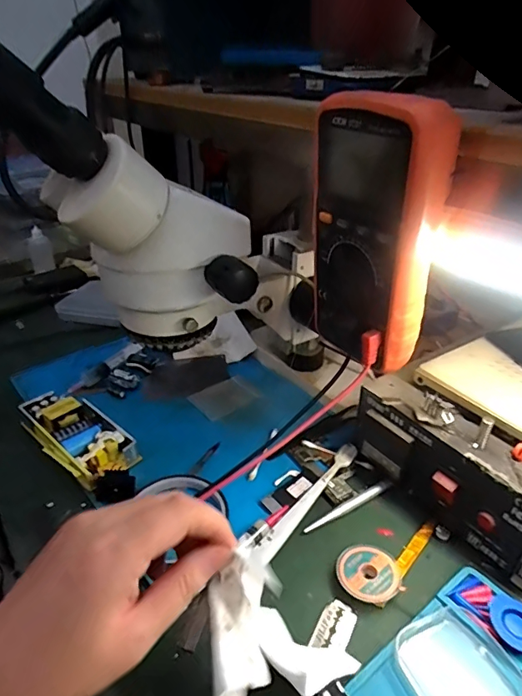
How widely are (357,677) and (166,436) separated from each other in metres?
0.260

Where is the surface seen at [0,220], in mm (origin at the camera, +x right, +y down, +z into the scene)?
(-505, -246, 912)

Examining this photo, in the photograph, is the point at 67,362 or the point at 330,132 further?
the point at 67,362

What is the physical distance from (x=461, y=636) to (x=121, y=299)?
1.123 feet

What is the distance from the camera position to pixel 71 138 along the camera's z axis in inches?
11.42

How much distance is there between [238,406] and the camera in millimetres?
514

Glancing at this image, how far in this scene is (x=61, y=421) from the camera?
0.465 m

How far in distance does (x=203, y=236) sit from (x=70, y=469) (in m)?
0.237

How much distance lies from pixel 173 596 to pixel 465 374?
0.294 meters

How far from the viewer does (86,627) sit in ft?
0.690

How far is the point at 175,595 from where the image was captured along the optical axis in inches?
9.32

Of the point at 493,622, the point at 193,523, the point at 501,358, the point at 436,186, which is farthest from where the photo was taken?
the point at 501,358

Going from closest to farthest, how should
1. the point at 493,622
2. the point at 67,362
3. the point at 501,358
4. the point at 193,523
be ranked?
1. the point at 193,523
2. the point at 493,622
3. the point at 501,358
4. the point at 67,362

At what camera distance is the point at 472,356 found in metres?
0.420

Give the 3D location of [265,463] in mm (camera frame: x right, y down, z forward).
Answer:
(4, 109, 444)

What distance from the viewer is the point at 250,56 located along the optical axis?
1.735ft

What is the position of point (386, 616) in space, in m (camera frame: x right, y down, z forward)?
(0.088, 0.188, 0.330)

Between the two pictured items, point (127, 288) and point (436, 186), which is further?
point (127, 288)

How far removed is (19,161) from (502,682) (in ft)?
3.058

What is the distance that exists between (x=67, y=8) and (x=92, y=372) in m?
0.920

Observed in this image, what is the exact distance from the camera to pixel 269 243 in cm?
48.2

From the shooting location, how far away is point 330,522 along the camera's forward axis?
0.391 m

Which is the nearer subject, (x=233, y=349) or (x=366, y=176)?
(x=366, y=176)
